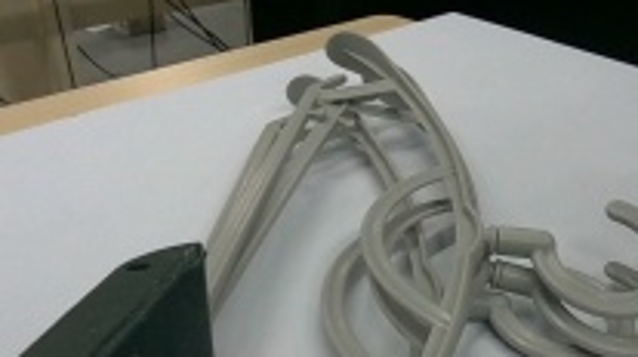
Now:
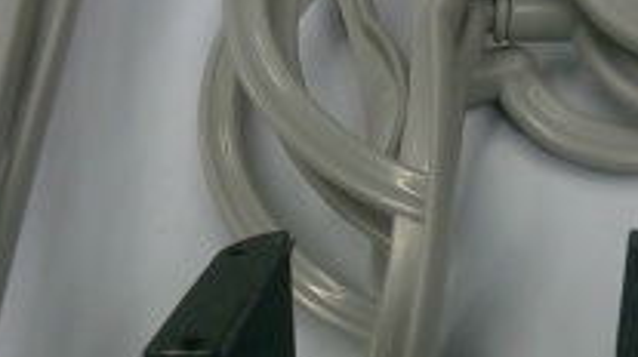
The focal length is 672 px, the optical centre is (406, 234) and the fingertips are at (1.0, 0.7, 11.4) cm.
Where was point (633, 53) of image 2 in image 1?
[564, 306]
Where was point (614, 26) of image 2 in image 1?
[554, 286]
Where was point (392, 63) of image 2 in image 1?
[435, 286]
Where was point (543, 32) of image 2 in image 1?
[518, 287]
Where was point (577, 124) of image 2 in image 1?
[530, 336]
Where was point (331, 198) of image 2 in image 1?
[395, 323]
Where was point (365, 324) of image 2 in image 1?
out of view
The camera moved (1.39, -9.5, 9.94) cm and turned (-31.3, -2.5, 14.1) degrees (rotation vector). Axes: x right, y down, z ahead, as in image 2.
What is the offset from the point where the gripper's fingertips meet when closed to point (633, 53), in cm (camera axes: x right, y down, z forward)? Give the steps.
Same point in image 1: (564, 306)
Lens distortion: small
Corrected for the turn = (564, 306) rotated by (31.3, 2.5, -14.1) degrees = (581, -133)
Parallax in y = -133 - 53 = -186 px
Pixels from centre = -133 - 234 = -367 px
Depth = (focal length * move down - pixels from centre * move ahead) / parallax = (672 * (-9.5) - (-367) * 9.94) / (-186) = (-6384 - (-3647.98)) / (-186) = -2736.02 / (-186) = 14.7 cm
Right of the camera = (x - centre x) * depth / focal length = (633 - 406) * 14.7 / 672 = 5.0 cm
Down from the camera = (y - centre y) * depth / focal length = (53 - 234) * 14.7 / 672 = -4.0 cm
From the fingertips = (right, down, depth) - fingertips = (5.0, -4.0, 14.7) - (1.0, 0.7, 11.4) = (4.0, -4.7, 3.3) cm
Between the fingers? no
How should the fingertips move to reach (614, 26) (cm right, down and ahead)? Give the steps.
Same point in image 1: (554, 286)
Lens distortion: small
Corrected for the turn = (554, 286) rotated by (31.3, 2.5, -14.1) degrees = (567, -155)
Parallax in y = -155 - 26 = -181 px
Pixels from centre = -155 - 234 = -389 px
Depth = (focal length * move down - pixels from centre * move ahead) / parallax = (672 * (-9.5) - (-389) * 9.94) / (-181) = (-6384 - (-3866.66)) / (-181) = -2517.34 / (-181) = 13.9 cm
Right of the camera = (x - centre x) * depth / focal length = (614 - 406) * 13.9 / 672 = 4.3 cm
Down from the camera = (y - centre y) * depth / focal length = (26 - 234) * 13.9 / 672 = -4.3 cm
From the fingertips = (right, down, depth) - fingertips = (4.3, -4.3, 13.9) - (1.0, 0.7, 11.4) = (3.3, -5.0, 2.5) cm
Between the fingers? no
